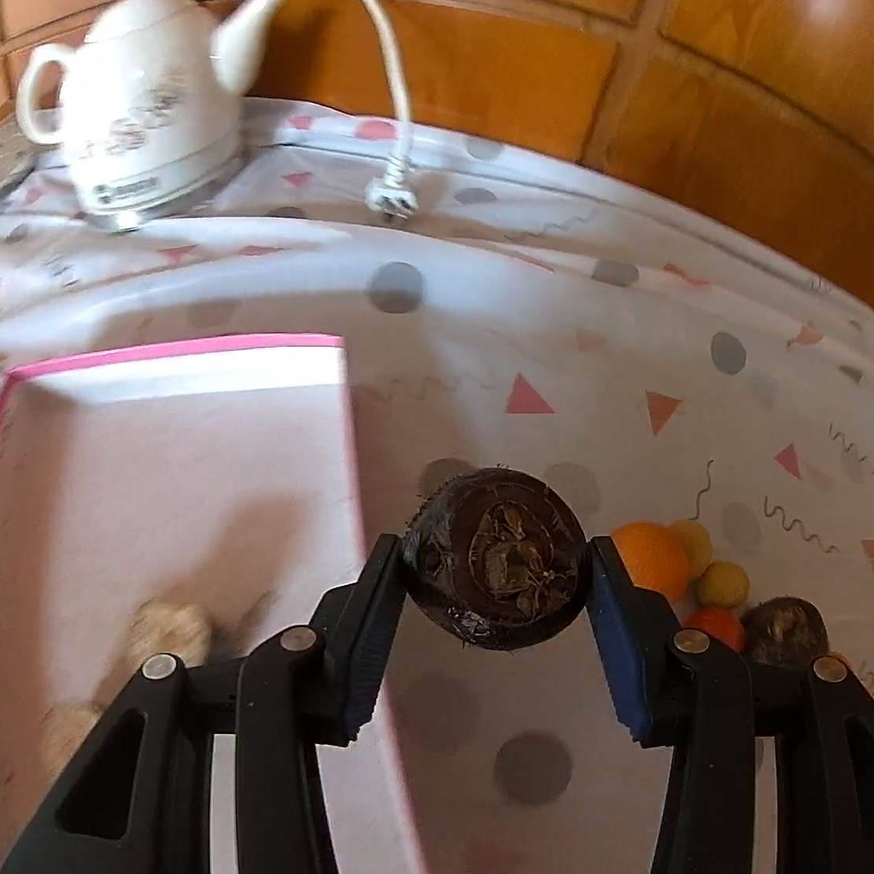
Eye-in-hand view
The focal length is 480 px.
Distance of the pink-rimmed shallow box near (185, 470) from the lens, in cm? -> 17 cm
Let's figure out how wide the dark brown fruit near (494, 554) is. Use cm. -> 4 cm
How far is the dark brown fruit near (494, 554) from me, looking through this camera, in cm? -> 10 cm
